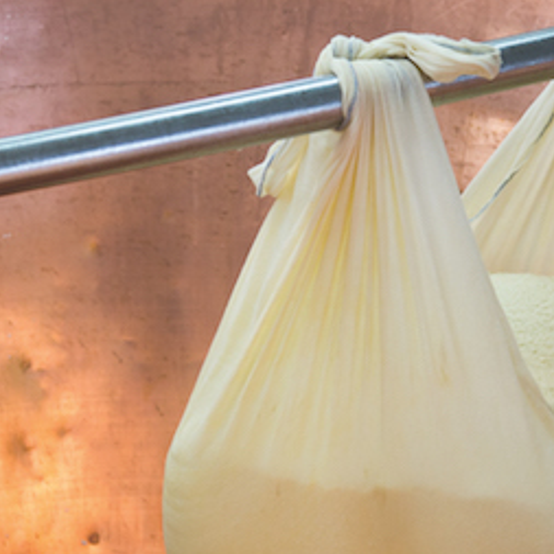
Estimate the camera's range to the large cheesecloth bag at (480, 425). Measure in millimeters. 923 mm
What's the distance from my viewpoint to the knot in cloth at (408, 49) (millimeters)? 906 mm
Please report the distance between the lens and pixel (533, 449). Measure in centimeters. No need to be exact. 93 cm
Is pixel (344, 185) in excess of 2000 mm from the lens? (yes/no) no
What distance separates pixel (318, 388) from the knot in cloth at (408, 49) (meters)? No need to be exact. 0.27 m
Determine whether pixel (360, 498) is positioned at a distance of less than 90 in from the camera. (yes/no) yes
